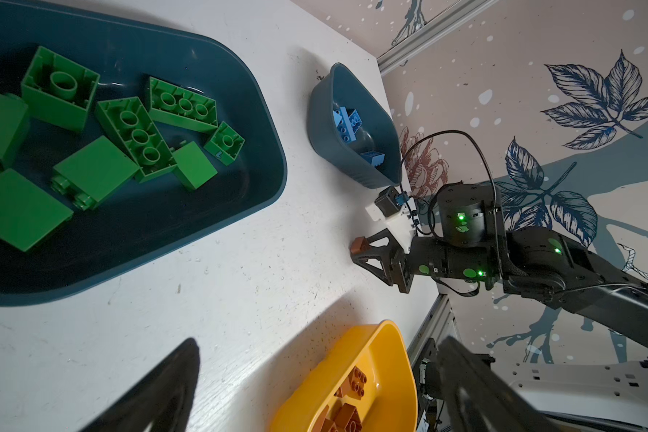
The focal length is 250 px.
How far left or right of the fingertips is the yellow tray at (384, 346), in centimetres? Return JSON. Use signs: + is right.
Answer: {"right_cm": 11.1}
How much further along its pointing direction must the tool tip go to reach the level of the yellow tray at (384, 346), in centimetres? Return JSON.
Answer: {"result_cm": 20.4}
